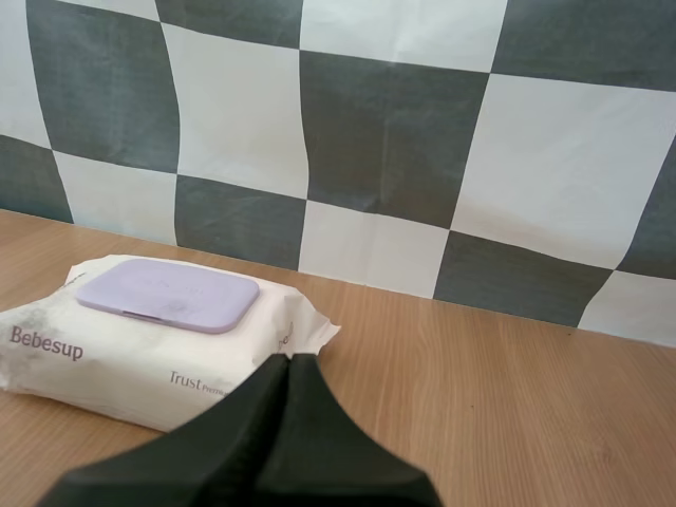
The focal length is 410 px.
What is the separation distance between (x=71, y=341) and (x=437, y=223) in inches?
12.83

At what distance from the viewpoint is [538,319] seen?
444 mm

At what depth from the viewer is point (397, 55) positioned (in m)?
0.332

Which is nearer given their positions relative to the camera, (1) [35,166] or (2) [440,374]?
(2) [440,374]

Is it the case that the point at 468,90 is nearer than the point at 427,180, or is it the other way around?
the point at 468,90

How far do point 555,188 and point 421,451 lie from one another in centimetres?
25.4

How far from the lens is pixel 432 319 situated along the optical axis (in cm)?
42.1

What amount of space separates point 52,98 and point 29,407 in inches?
13.82

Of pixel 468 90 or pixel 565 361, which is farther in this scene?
pixel 565 361

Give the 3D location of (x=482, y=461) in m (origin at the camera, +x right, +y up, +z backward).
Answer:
(0.097, -0.139, -0.278)

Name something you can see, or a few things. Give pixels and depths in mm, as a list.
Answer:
- lilac lid (169, 295): 267 mm
- pack (149, 337): 243 mm

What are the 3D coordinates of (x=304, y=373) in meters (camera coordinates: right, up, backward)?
(-0.009, -0.029, -0.103)

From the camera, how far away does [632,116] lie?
0.328 m

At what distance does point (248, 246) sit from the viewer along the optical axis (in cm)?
48.2

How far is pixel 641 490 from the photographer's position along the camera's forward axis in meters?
0.274

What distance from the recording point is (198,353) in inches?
9.41

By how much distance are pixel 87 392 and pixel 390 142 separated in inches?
12.03

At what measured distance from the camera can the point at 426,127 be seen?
35.9cm
